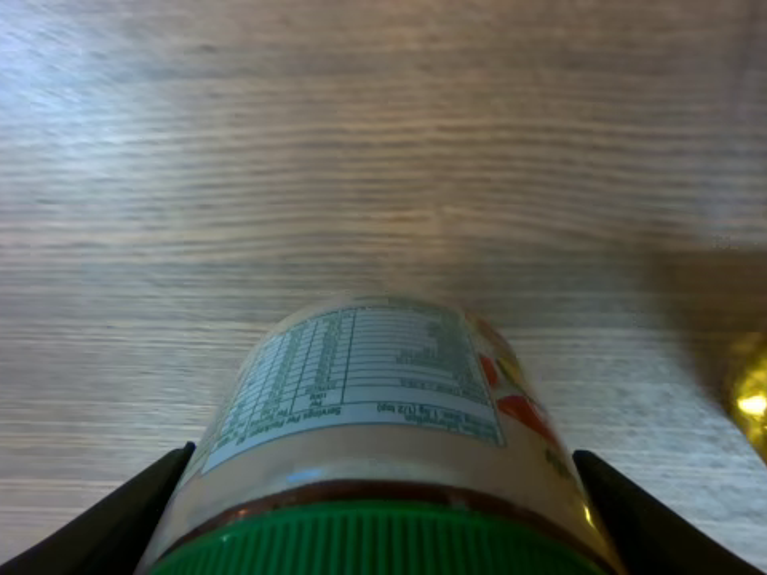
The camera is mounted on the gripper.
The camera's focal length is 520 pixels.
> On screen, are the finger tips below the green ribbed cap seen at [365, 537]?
No
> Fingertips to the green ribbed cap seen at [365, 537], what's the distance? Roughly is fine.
4 cm
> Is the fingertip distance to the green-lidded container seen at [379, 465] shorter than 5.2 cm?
Yes
